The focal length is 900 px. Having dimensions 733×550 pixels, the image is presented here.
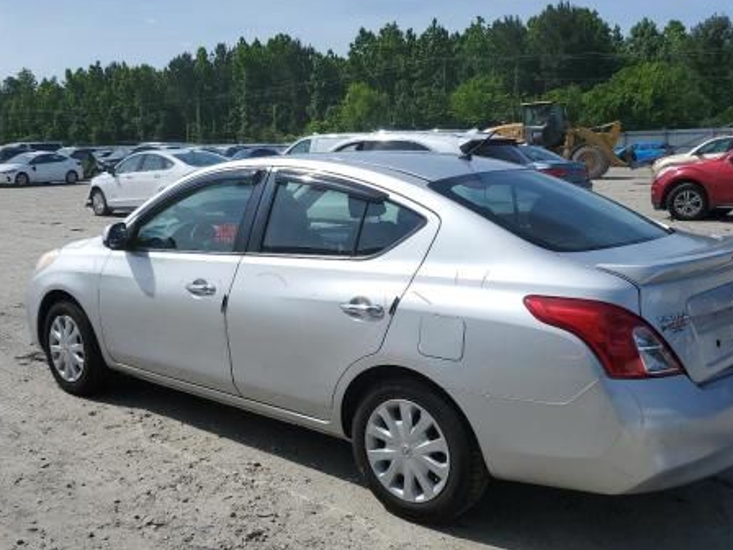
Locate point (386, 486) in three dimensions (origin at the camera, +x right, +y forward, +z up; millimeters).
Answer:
(94, 4129, -981)

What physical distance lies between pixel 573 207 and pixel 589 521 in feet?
5.01

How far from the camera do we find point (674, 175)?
1705cm

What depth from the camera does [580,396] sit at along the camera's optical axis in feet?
11.6

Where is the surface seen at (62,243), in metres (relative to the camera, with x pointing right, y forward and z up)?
(-5.19, 15.18, 0.55)

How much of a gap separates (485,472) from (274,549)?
0.98 m

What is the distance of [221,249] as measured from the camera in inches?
195

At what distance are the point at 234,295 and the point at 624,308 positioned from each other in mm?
2063

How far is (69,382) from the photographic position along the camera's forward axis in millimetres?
5986

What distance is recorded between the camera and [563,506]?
4340 mm

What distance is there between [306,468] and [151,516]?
94 cm

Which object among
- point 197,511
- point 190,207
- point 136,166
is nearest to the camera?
point 197,511

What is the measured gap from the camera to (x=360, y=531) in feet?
13.3

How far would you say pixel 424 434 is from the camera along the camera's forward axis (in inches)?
156

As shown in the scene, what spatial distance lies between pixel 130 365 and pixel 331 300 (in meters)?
1.83

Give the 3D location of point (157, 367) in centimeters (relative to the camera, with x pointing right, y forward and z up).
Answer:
(-124, 525, -55)

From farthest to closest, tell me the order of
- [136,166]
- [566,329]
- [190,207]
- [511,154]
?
[136,166] → [511,154] → [190,207] → [566,329]

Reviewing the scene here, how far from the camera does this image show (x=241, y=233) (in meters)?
4.89

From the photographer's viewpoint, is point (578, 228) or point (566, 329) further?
point (578, 228)

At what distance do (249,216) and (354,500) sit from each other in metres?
1.62

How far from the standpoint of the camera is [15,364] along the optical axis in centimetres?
694

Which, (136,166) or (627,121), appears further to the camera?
(627,121)
